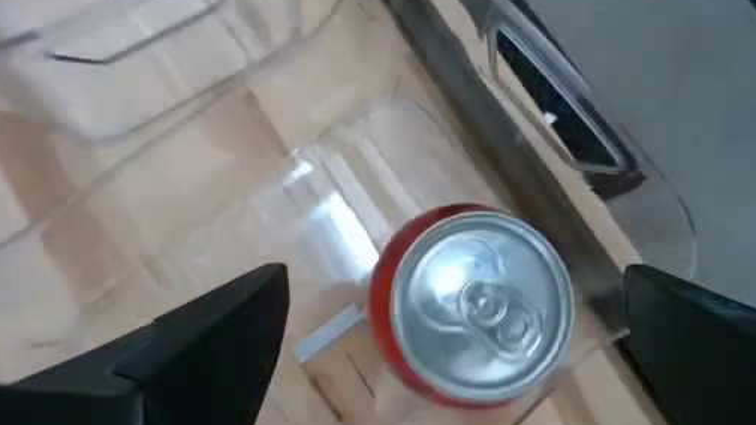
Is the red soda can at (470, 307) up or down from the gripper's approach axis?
down

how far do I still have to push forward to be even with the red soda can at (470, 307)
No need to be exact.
2 cm

